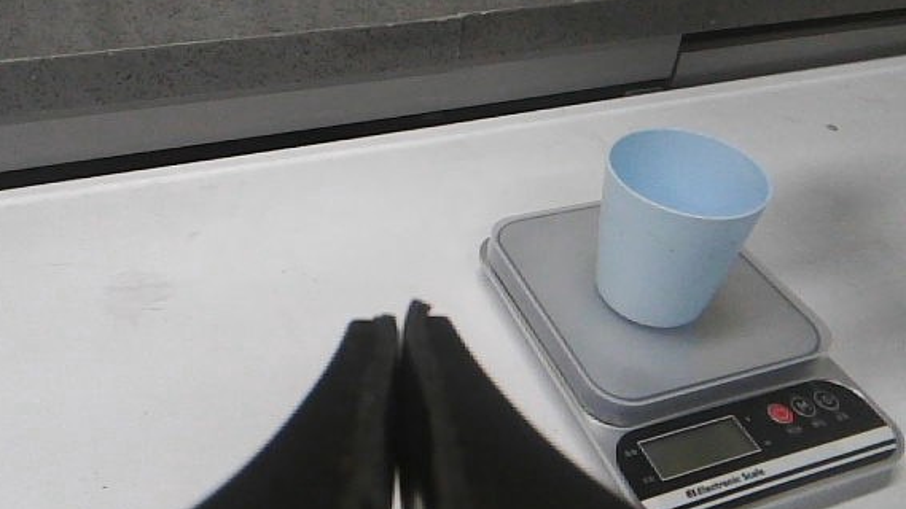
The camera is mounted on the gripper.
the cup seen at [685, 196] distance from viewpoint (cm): 42.0
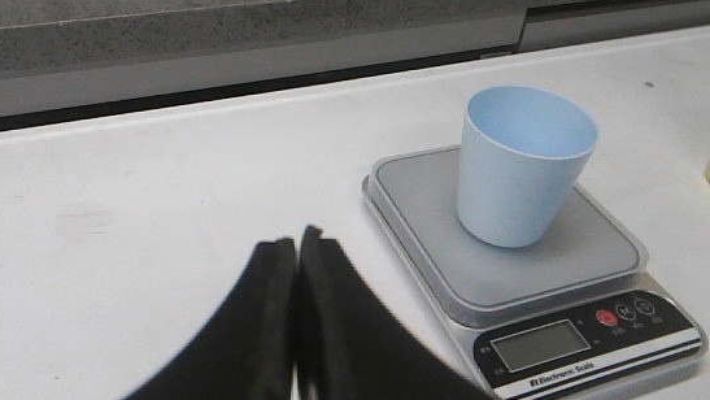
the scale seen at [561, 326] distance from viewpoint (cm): 38.0
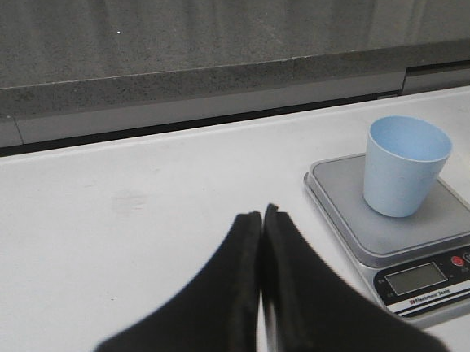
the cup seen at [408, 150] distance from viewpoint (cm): 42.0
